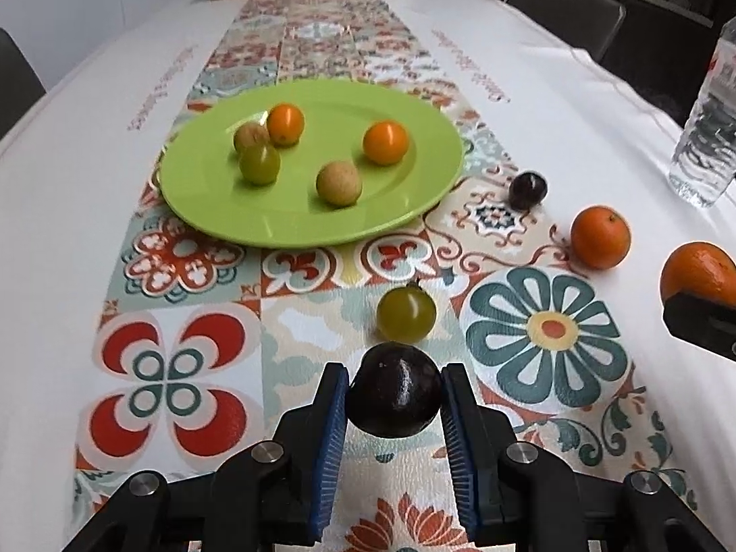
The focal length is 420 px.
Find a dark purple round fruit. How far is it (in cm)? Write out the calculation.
Pixel: (396, 391)
Opposite edges: (377, 436), (417, 348)
Span in the image = √((417 - 377)² + (436 - 348)²) = 97 px
True span ≈ 2.7 cm
Depth = focal length · true span / span in the image = 420 · 2.7 / 97 = 11.7 cm
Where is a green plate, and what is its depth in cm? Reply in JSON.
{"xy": [204, 189], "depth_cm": 24.9}
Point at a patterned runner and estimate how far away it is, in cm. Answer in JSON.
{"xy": [216, 336], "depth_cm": 19.2}
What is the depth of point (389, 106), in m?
0.330
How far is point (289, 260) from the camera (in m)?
0.228
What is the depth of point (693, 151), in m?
0.283
